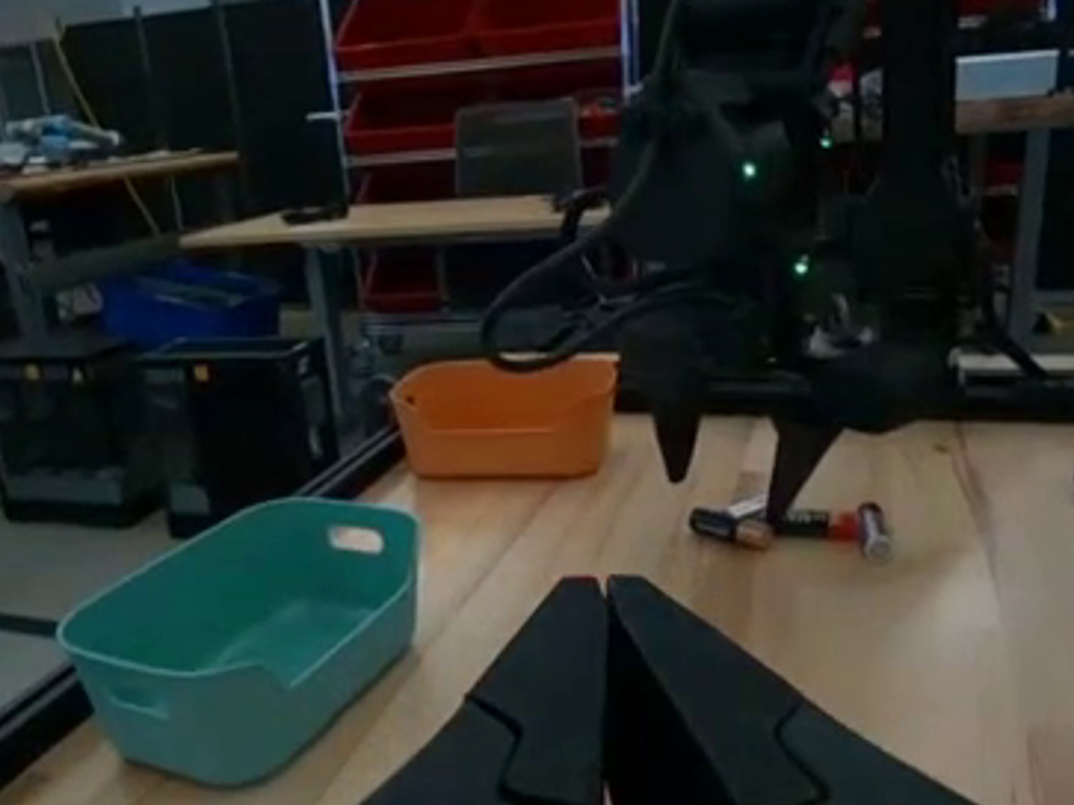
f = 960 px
Query: Is the horizontal gap from the teal bin @ (x=238, y=640) to the left edge bigger than half the image width?
(a) no
(b) yes
Result: a
Query: If the teal bin @ (x=238, y=640) is the target, which direction of camera turn would correct the aim, left or right?
(a) left
(b) right
Result: a
